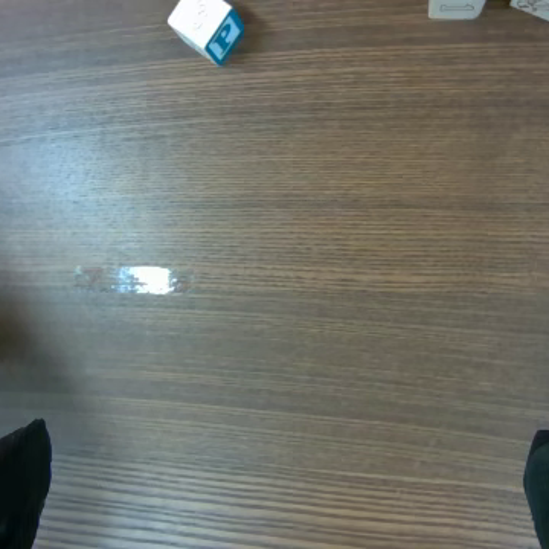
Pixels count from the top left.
> What is the up/down distance the TCP must travel in the tool frame to align with the blue-marked cube near (206, 23)? In cm, please. No need to be exact.
8 centimeters up
> Should the TCP slide left or right to align with the blue-marked cube near (206, 23)?
left
> The blue-marked cube near (206, 23) is how far from the camera? In cm, please. No need to be exact.
30 centimeters
